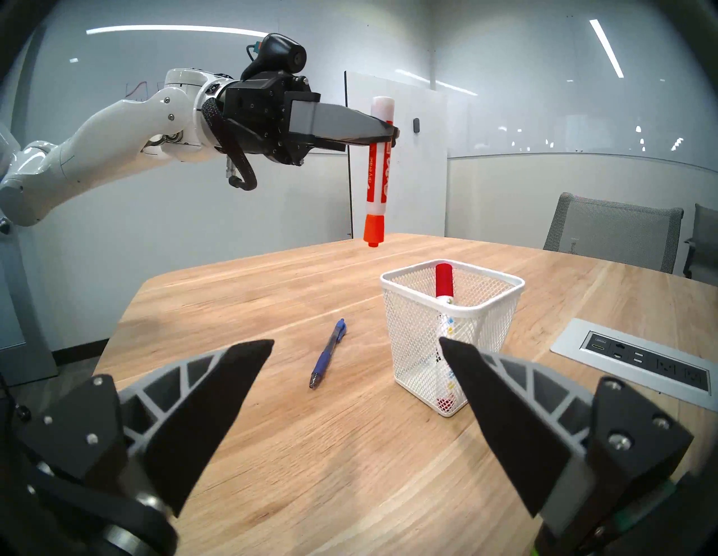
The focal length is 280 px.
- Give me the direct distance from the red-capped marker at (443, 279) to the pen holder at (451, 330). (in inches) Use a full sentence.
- A straight line from the red-capped marker at (443, 279) to the pen holder at (451, 330) would be 3.6 inches long.
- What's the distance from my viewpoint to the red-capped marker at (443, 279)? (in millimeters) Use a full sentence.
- The range from the camera to the red-capped marker at (443, 279) is 268 millimeters.
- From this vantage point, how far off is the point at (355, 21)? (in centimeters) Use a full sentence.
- In this image, the depth of the point at (355, 21) is roughly 204.2 centimeters.
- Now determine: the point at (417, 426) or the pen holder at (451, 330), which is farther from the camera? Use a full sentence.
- Of the pair the point at (417, 426) and the pen holder at (451, 330), the one farther out is the point at (417, 426).
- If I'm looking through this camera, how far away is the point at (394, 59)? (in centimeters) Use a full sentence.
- From the viewpoint of this photo, the point at (394, 59) is 236.9 centimeters away.
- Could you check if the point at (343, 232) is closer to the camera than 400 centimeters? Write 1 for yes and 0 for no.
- 1
